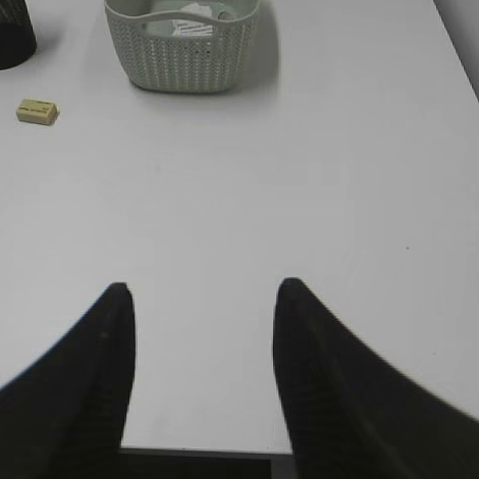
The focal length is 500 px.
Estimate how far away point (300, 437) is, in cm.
10.0
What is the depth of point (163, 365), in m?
0.350
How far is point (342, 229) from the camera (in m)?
0.424
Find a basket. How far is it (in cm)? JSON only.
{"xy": [185, 61], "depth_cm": 48.3}
